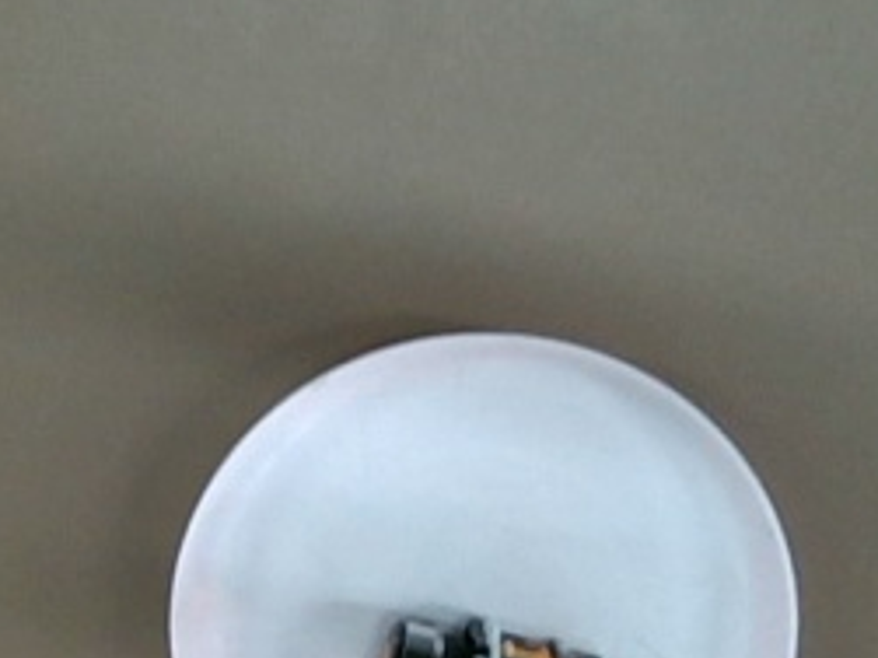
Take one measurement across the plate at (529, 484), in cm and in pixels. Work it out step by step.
True size ≈ 18.5 cm
Edge pixels: (173, 623), (795, 623)
Size in the image = 795 - 173 = 622 px
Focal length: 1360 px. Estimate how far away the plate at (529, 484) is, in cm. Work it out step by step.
Distance = focal length * true size / size in the image = 1360 * 18.5 / 622 = 40.5 cm
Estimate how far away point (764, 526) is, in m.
0.389
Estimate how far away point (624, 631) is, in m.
0.412
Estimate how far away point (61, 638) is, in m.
0.434
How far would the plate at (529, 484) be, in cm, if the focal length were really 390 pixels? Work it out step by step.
Distance = focal length * true size / size in the image = 390 * 18.5 / 622 = 11.6 cm
